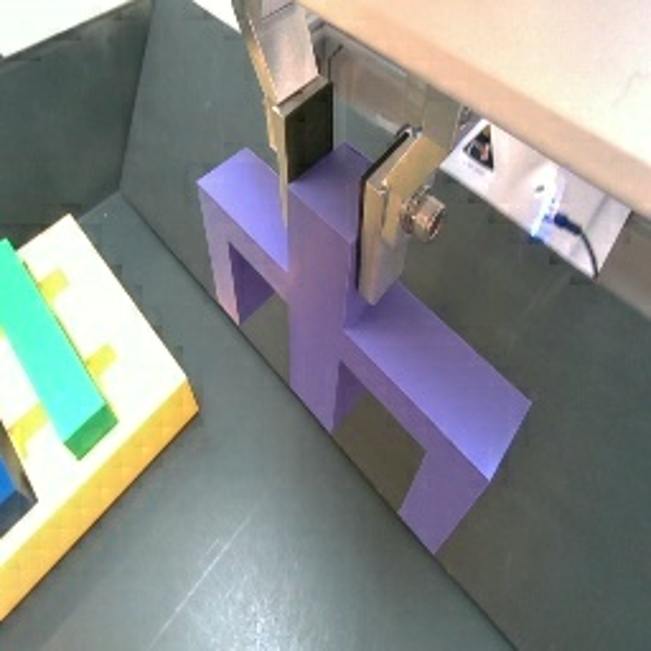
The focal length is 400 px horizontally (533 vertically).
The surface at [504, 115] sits 69 mm from the camera.
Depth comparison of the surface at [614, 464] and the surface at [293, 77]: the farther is the surface at [614, 464].
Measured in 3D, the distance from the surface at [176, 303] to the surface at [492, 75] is 444 mm.
